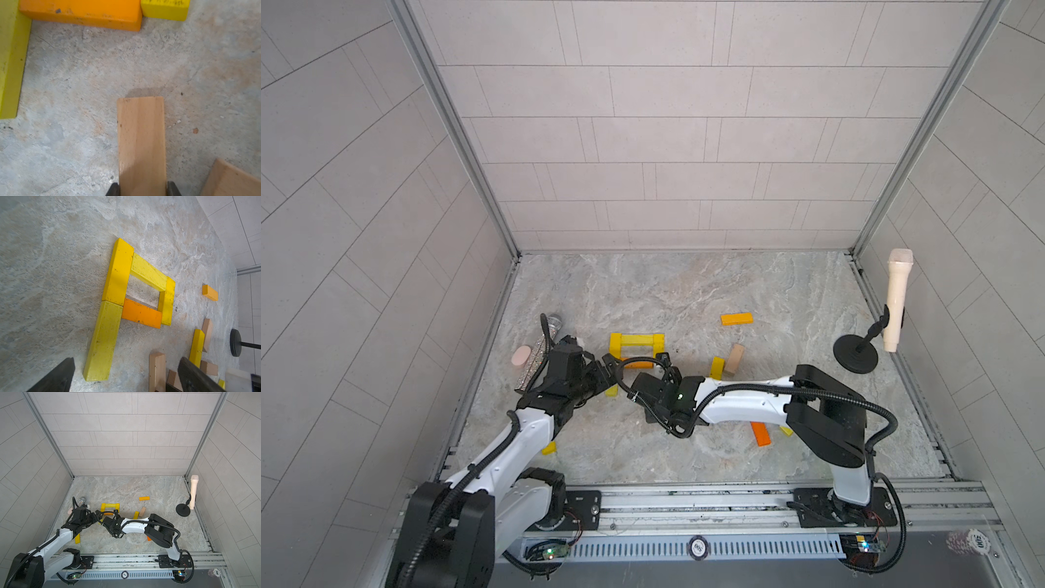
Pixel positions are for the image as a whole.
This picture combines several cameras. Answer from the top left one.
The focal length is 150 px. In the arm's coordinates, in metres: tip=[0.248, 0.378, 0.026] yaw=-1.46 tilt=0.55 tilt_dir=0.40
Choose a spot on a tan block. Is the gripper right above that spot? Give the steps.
Tan block: at (141, 141)
Where the gripper would land: (141, 188)
Gap right in the image ≈ 0.001 m
Gap up in the image ≈ 0.029 m
Image right, in the arm's axes = (cos(yaw), sin(yaw)) = (cos(-1.46), sin(-1.46)) = (0.111, -0.994)
Image up, in the arm's axes = (-sin(yaw), cos(yaw)) = (0.994, 0.111)
Move = gap right × image right + gap up × image up = 0.001 × (0.111, -0.994) + 0.029 × (0.994, 0.111) = (0.029, 0.002) m
Target = tip + move = (0.248, 0.378) + (0.029, 0.002) = (0.277, 0.380) m
Length of the move = √(0.029² + 0.002²) = 0.029 m
Lined up (within 0.02 m)? 0.029 ≥ 0.02, so no
